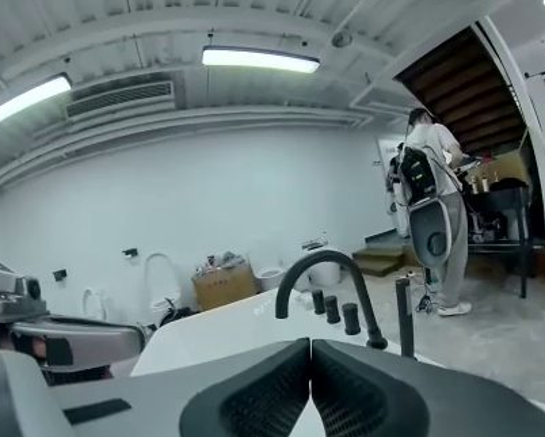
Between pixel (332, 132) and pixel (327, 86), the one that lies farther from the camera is pixel (332, 132).
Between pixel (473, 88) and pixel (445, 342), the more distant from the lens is pixel (473, 88).
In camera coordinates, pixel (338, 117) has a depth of 3.81m.
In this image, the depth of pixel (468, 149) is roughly 3.27m.
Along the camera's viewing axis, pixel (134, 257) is 2.92m out.
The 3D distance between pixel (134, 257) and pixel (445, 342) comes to 3.92m.
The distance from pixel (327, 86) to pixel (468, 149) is 3.46m.
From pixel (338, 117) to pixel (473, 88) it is 2.61m.
